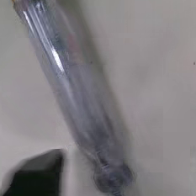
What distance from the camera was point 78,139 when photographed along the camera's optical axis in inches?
3.86

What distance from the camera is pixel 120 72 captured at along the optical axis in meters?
0.097

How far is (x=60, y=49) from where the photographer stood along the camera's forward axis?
9.8 cm

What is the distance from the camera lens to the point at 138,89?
96 mm

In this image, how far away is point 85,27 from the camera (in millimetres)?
97

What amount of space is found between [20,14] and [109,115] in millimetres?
39

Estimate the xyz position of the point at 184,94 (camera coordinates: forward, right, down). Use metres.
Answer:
(0.094, 0.025, -0.001)

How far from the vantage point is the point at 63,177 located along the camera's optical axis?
99mm

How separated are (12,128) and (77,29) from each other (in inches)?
1.40

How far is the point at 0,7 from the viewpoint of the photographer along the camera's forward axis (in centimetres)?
9.9

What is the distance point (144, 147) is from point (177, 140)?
0.010 metres

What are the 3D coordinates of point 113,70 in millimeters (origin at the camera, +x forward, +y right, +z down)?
(97, 5, -8)

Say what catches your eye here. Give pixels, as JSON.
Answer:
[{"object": "clear screwdriver", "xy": [80, 98]}]

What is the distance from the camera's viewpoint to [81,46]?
9.7cm

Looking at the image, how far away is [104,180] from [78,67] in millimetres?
34
